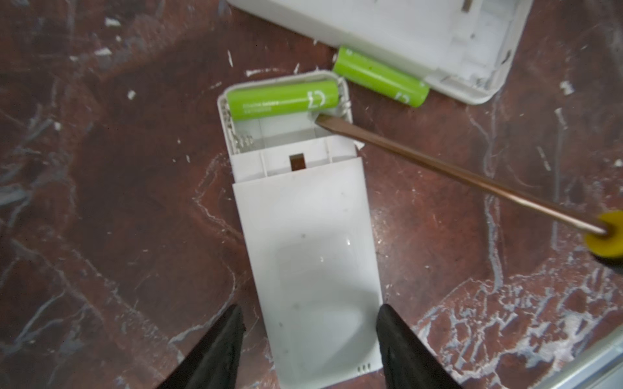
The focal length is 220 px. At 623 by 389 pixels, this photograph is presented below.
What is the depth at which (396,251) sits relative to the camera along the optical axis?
0.113 meters

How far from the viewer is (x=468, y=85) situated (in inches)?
3.80

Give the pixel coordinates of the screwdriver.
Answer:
(472, 178)

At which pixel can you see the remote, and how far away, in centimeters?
(303, 253), 8.9 centimeters

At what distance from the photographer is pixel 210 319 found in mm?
104

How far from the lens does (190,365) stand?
0.063 metres

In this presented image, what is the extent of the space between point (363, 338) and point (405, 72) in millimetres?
108

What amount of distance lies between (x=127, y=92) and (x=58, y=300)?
0.295 feet

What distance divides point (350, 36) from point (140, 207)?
10.9cm

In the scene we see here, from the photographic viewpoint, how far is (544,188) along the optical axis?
0.396 feet

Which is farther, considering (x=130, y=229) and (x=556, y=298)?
(x=556, y=298)

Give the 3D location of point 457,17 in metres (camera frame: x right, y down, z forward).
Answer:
(0.058, -0.065, 0.086)

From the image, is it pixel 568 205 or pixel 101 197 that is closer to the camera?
pixel 101 197

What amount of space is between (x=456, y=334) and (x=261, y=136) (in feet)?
0.479

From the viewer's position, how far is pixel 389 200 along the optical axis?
0.110 m

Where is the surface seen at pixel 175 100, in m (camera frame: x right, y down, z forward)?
(-0.057, -0.037, 0.092)

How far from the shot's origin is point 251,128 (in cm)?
9.2

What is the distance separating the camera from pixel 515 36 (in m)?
0.099

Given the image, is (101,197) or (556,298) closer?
(101,197)
